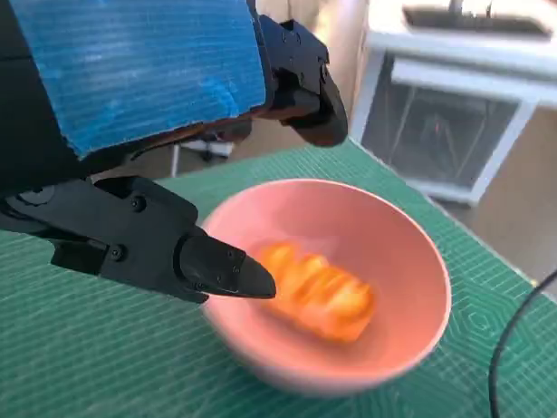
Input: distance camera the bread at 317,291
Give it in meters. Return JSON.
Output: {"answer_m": 0.291}
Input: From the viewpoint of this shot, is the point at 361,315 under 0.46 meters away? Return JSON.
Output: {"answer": true}
